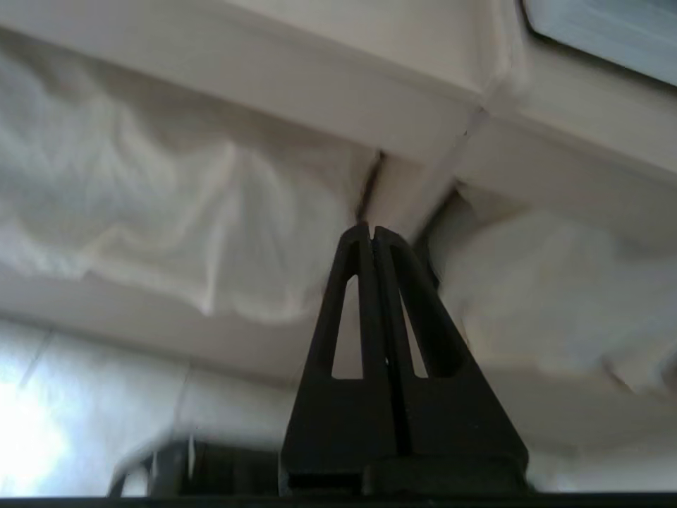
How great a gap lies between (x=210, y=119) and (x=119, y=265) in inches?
11.40

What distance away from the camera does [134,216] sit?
2.491 feet

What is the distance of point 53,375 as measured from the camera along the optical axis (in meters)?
1.006

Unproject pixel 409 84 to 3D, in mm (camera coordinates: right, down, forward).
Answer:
(65, -158, 427)

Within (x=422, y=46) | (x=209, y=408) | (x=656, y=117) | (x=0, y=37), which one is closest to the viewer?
(x=422, y=46)

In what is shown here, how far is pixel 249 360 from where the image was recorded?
1046 mm

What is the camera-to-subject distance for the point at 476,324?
0.852m

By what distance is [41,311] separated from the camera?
98.3 centimetres

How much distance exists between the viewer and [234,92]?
46.2 centimetres

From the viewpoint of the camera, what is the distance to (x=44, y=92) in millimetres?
670

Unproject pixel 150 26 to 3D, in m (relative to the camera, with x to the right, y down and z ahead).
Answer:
(-0.171, -0.207, 0.412)

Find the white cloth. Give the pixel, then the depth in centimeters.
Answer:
[113, 204], 75.5 centimeters

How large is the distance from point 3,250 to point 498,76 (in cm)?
78.7

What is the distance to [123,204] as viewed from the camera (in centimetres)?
75.1

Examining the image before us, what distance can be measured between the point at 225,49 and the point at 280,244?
0.398 m

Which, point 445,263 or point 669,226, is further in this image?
point 445,263

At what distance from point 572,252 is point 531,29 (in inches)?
14.45

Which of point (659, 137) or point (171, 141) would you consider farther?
point (171, 141)
